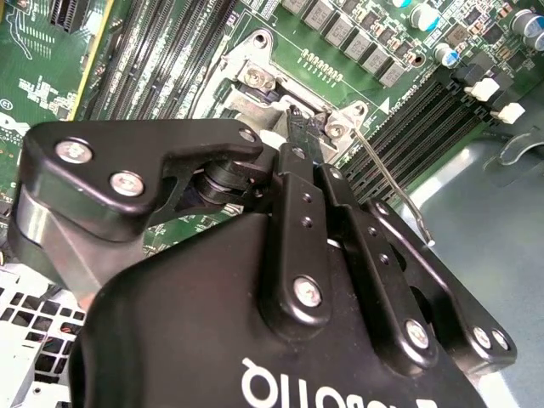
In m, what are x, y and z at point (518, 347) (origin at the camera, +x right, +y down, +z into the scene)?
(0.094, 0.055, 0.126)

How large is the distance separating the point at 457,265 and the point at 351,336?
4.38 inches

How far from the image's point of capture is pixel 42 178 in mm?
68

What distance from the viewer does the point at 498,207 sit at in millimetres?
155

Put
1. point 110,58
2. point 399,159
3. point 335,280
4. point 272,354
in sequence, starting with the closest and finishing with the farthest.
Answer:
point 272,354 → point 335,280 → point 110,58 → point 399,159

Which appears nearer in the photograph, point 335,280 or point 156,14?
point 335,280

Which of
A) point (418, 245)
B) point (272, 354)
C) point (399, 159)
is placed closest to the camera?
point (272, 354)

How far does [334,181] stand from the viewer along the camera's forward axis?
0.13 m

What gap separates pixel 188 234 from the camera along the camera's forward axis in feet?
0.69

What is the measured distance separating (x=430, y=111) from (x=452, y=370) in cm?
11.8

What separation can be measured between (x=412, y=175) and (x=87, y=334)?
171 mm

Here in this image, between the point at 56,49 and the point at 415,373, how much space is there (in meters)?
0.17

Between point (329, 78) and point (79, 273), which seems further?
point (329, 78)

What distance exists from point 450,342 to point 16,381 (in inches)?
10.35

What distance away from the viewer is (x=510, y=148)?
15.6 centimetres

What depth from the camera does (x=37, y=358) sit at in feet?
0.77

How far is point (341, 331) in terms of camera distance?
0.07 m

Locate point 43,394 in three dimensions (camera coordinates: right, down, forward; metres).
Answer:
(-0.123, 0.105, 0.181)

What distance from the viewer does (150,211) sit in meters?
0.07

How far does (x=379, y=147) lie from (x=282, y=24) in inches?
3.01

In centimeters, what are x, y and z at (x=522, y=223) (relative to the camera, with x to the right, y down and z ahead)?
(10.9, 0.9, 14.3)

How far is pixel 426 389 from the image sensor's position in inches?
2.85

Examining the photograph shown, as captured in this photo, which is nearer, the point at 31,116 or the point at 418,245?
the point at 418,245
